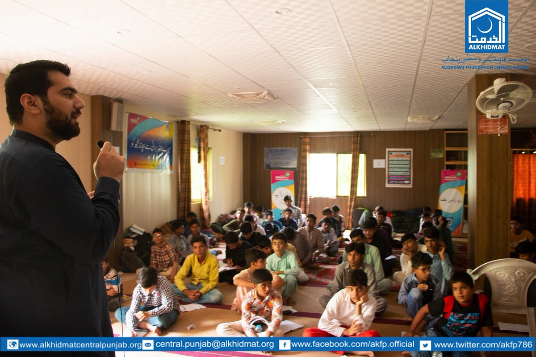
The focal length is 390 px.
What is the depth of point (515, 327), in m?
3.711
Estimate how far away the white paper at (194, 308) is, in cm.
438.3
